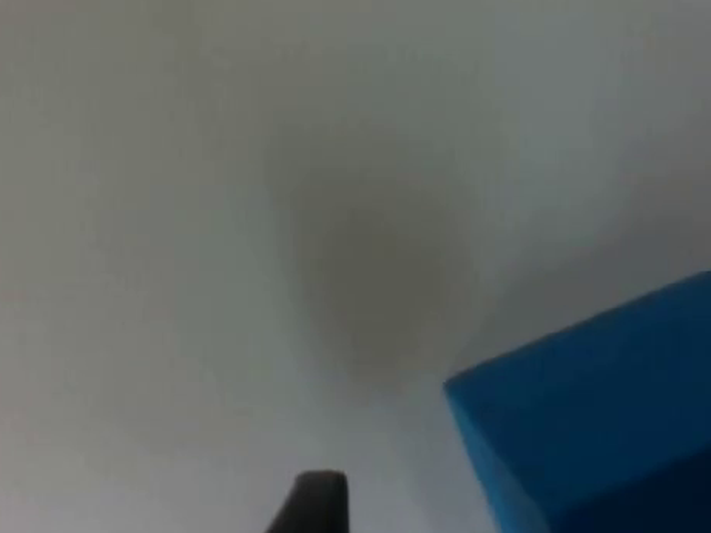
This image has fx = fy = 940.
1. What's the camera depth reading for the spot at pixel 489,315?
About 153 millimetres.
2. If I'm looking through this camera, how far away is the spot at pixel 269,353?
About 148 millimetres.
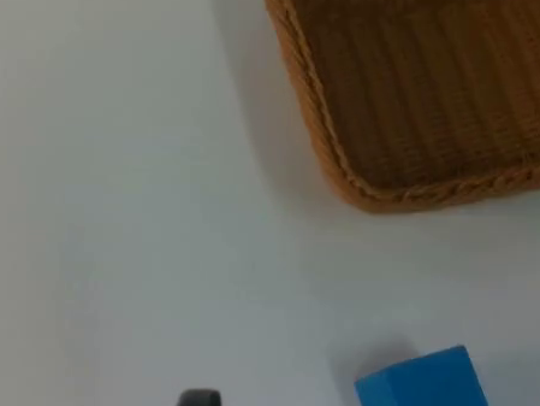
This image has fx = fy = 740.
3. What's the camera depth reading for the spot at pixel 112,7?
About 497 millimetres.
4. If I'm looking through this camera, how far away is the spot at pixel 530,268?
About 489 millimetres.
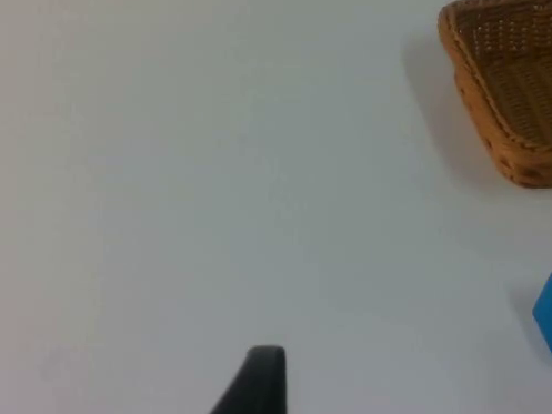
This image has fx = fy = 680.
5. What's the camera depth reading for the spot at pixel 243,376?
About 102 millimetres.
6. If I'm looking through this camera, how far away is the spot at pixel 397,212?
About 516 millimetres.
